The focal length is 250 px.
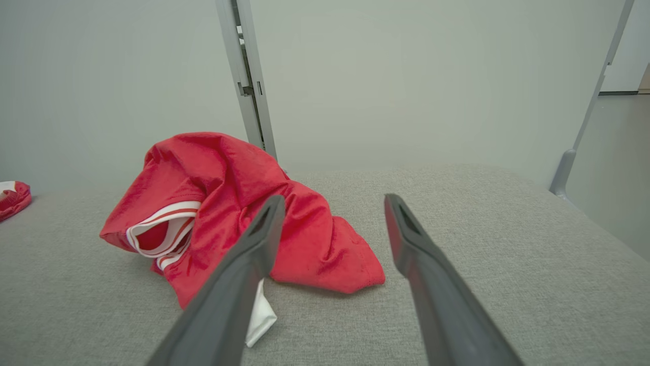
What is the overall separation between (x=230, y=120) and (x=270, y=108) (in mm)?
127

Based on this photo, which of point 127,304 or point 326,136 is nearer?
point 127,304

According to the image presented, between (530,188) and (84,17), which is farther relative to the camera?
(84,17)

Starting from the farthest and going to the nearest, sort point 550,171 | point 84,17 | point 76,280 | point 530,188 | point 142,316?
point 550,171 → point 84,17 → point 530,188 → point 76,280 → point 142,316

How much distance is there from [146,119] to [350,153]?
622 millimetres

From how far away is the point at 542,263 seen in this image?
0.817 ft

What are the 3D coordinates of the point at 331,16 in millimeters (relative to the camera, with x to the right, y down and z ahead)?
(19, -412, 612)

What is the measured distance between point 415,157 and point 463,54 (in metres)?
0.306

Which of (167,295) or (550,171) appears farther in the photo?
(550,171)

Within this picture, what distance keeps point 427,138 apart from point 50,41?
1.094 meters

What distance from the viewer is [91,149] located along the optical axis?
30.64 inches

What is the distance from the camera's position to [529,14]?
2.013ft

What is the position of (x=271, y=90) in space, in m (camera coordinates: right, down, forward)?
(-0.147, -0.256, 0.696)

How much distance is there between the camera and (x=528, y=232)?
29.0 centimetres

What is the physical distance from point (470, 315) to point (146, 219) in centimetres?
25.5

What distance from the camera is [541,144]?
78.3 centimetres

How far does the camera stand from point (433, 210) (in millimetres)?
336

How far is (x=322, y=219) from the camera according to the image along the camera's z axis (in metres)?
0.274

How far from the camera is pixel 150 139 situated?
2.503ft

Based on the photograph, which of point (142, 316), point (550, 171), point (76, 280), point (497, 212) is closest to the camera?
point (142, 316)

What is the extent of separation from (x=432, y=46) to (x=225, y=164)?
639mm

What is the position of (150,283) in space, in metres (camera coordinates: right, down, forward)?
(-0.179, 0.104, 0.253)

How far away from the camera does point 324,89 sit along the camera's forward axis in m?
0.695
